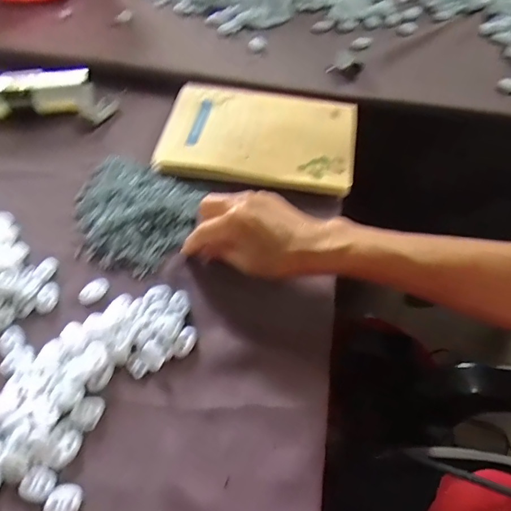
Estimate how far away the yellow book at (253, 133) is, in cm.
48.7
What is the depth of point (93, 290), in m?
0.380
